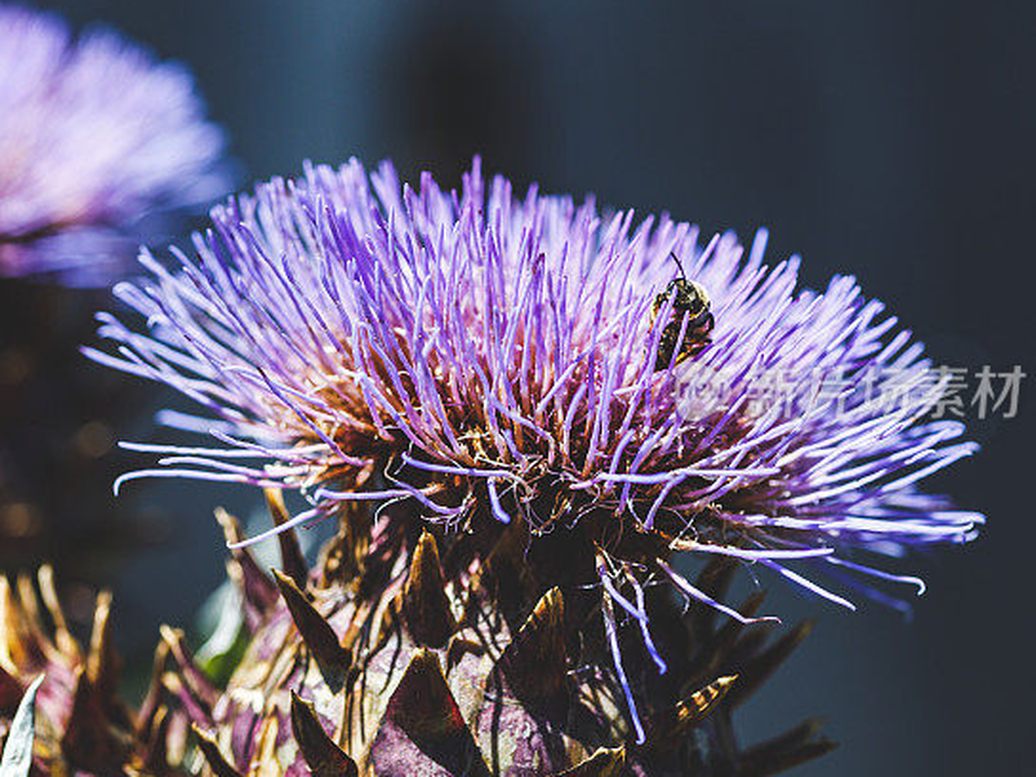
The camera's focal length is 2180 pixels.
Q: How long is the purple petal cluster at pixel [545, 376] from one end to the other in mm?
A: I'd guess 101 mm.
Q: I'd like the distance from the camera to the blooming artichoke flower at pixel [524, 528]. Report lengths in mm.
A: Somewhere near 251 mm.
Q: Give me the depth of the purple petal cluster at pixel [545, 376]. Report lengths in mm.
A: Looks like 253 mm.
